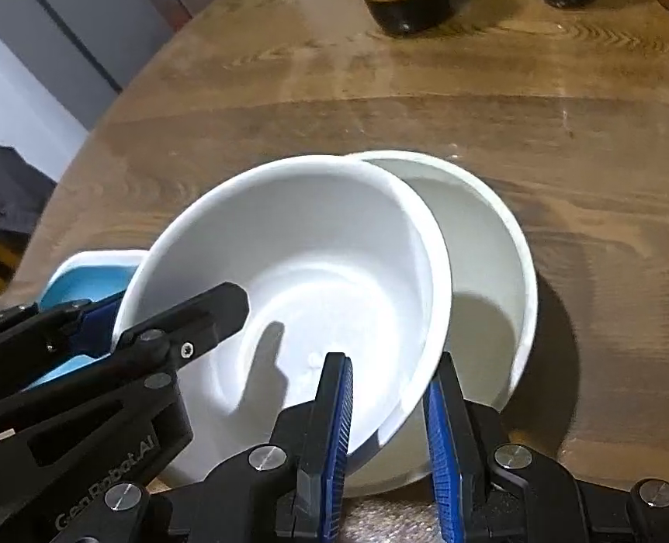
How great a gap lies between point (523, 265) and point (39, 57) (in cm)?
176.1

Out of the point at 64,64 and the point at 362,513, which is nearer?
the point at 362,513

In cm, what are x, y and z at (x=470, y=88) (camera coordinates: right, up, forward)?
(8.5, 11.6, 27.8)

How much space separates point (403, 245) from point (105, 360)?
0.093 m

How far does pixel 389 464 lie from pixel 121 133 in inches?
16.83

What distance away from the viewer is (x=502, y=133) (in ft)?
0.829

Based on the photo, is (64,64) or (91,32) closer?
(91,32)

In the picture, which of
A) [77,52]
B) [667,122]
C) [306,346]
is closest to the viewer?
[306,346]

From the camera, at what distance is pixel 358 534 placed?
0.189 meters

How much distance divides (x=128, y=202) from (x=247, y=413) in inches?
10.60

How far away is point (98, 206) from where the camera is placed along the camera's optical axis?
15.51 inches

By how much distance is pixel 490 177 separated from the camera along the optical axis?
0.244m

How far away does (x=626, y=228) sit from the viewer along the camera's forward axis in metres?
0.199

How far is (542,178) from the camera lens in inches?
9.07

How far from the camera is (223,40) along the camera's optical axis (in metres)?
0.445

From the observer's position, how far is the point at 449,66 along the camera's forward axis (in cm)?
29.5

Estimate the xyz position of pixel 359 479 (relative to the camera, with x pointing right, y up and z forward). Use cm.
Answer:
(0.7, -7.2, 15.4)

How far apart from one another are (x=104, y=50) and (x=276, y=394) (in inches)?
55.57

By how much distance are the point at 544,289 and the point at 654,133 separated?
115mm

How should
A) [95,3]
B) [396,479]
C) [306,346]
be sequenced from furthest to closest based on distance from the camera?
[95,3]
[306,346]
[396,479]

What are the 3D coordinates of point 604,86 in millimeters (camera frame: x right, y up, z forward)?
(160, 111, 238)

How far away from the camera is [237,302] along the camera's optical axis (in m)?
0.170

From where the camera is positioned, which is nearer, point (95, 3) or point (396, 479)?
point (396, 479)
